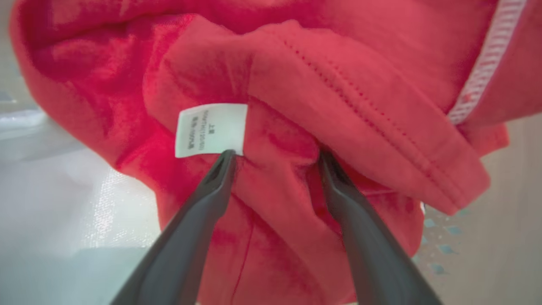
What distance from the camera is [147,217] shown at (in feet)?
0.401

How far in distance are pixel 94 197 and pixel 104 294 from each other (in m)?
0.053

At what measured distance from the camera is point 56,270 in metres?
0.094

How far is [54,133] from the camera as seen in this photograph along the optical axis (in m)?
0.090

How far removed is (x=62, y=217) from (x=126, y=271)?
44 mm

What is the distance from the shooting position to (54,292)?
93 mm

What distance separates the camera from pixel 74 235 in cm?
10.2

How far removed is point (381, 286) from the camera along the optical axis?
5.3 centimetres

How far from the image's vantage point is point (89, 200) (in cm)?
10.9

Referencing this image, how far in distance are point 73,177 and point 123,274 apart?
0.196 feet

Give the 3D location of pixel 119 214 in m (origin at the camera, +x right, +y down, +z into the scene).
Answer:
(-0.089, 0.040, 0.117)

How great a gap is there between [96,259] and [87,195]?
3.5 centimetres

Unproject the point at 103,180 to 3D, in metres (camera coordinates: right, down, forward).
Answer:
(-0.097, 0.020, 0.115)

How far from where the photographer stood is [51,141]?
3.52 inches

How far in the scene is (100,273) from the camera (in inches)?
4.19

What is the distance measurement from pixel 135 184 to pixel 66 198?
0.106 feet

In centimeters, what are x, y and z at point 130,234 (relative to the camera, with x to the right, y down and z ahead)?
(-8.3, 5.2, 11.7)
